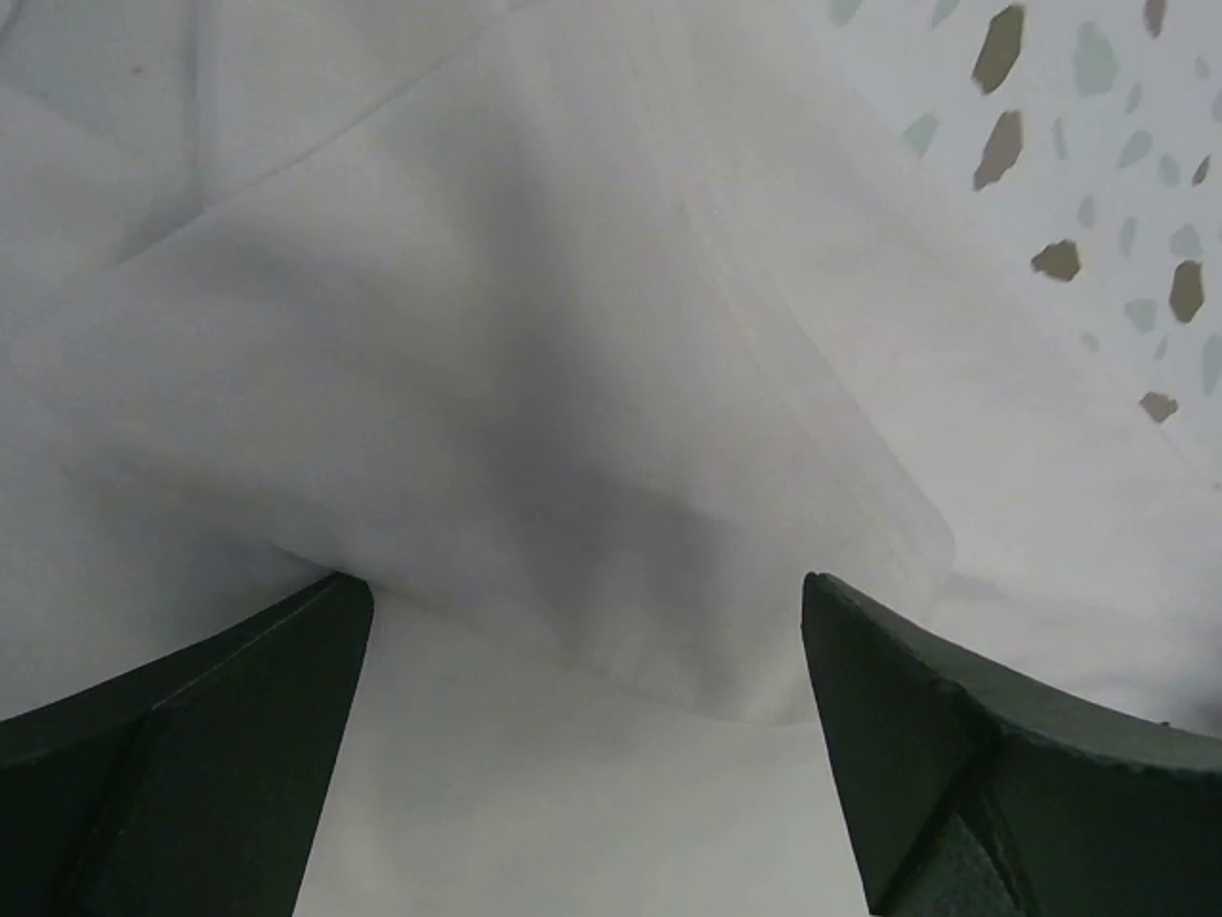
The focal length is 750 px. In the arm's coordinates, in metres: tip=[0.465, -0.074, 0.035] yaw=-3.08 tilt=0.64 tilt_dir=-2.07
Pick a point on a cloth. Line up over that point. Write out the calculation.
Cloth: at (579, 333)
Spot straight below the gripper: (546, 541)
Gap right in the image ~ 0.008 m
Gap up in the image ~ 0.047 m
Image right, in the arm's axes = (cos(yaw), sin(yaw)) = (cos(-3.08), sin(-3.08)) = (-0.998, -0.062)
Image up, in the arm's axes = (-sin(yaw), cos(yaw)) = (0.062, -0.998)
Move = gap right * image right + gap up * image up = 0.008 * (-0.998, -0.062) + 0.047 * (0.062, -0.998) = (-0.005, -0.047) m
Target = tip + move = (0.465, -0.074) + (-0.005, -0.047) = (0.460, -0.121) m
Distance to move = sqrt((-0.005)**2 + (-0.047)**2) = 0.047 m
Already lined up (within 0.02 m)? 0.047 >= 0.02, so no
